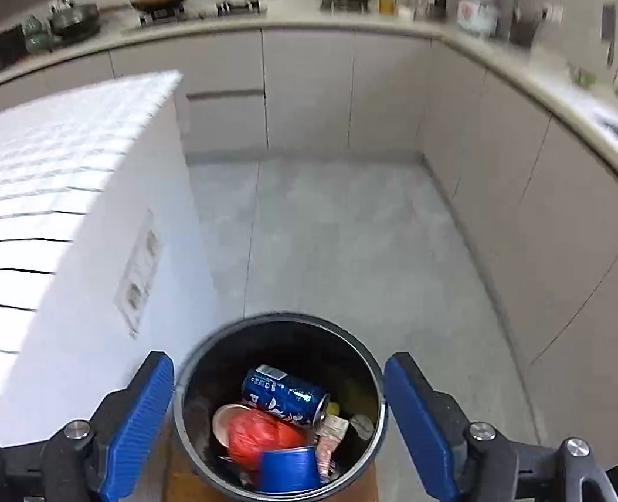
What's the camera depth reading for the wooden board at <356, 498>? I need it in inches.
19.1

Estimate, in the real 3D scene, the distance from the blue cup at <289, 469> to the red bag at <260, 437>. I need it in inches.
2.6

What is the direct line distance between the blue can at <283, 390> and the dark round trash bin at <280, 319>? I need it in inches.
4.1

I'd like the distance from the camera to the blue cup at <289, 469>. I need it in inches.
14.3

